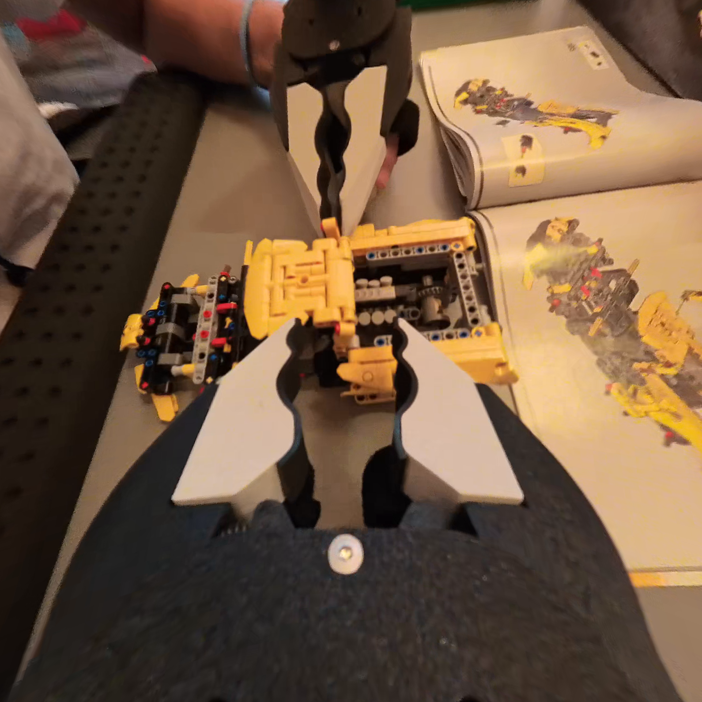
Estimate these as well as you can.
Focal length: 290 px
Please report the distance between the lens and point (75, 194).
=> 0.286 m
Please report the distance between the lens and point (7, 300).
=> 0.251 m
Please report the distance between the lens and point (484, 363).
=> 0.161 m
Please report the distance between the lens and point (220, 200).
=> 0.295 m
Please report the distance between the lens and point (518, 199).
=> 0.241 m
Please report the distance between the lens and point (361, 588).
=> 0.046 m
